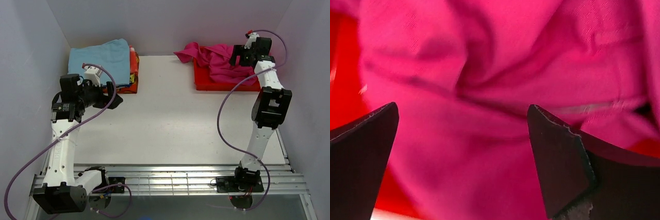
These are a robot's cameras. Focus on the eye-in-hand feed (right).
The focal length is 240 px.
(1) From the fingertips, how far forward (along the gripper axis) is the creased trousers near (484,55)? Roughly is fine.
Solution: about 3 inches
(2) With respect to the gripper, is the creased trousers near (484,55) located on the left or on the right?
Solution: right
